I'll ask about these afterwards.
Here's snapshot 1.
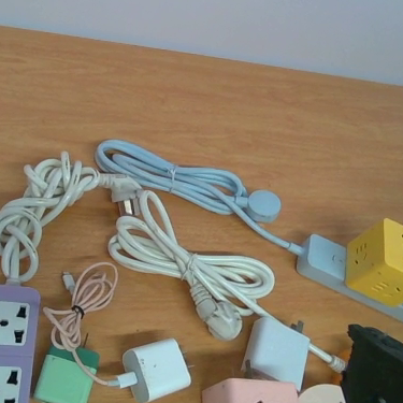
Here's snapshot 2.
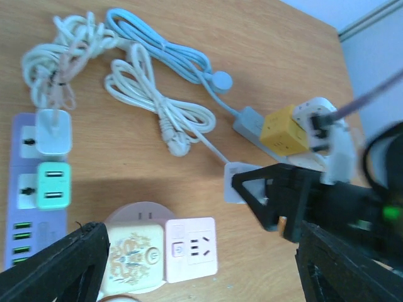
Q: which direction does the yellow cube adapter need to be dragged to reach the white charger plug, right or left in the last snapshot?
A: Left
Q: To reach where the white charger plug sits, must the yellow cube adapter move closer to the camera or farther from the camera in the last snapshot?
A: Closer
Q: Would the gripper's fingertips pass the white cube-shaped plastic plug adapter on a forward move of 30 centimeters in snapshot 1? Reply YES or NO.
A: YES
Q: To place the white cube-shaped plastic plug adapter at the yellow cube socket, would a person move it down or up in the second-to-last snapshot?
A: Up
